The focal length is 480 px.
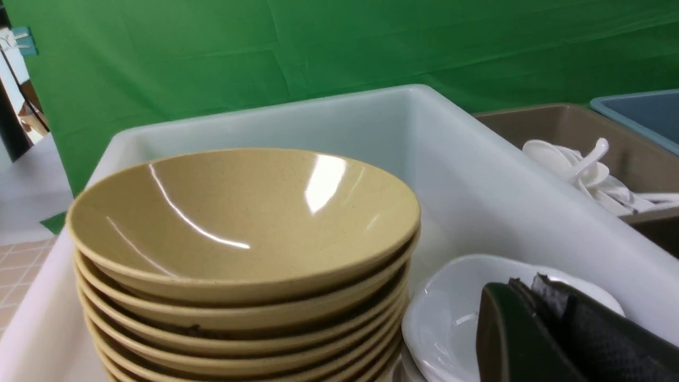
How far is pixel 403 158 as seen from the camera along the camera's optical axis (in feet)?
2.153

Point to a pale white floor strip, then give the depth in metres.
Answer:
[27,197], 0.815 metres

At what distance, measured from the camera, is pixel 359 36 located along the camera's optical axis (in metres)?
0.632

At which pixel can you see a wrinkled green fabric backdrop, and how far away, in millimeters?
(340,58), 642 millimeters

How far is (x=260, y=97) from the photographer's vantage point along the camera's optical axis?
2.148 feet

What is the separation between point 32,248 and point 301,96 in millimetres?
433

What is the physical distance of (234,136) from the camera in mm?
610

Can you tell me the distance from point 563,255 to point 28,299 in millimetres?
378

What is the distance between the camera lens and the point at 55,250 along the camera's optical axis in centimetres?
37.0

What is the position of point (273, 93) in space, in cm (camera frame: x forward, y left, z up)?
(65.4, 9.3, 14.2)

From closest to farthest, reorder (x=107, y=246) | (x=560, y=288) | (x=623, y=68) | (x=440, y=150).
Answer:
1. (x=560, y=288)
2. (x=107, y=246)
3. (x=440, y=150)
4. (x=623, y=68)

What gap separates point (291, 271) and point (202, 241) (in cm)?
7.8

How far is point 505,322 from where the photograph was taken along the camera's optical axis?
97 mm

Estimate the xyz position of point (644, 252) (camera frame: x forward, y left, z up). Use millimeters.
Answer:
(294, -185, -34)

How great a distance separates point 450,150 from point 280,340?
13.55 inches

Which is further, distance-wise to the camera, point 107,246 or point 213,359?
point 107,246

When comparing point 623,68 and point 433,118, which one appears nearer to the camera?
point 433,118

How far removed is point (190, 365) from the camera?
0.786 feet

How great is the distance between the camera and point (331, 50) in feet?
2.084
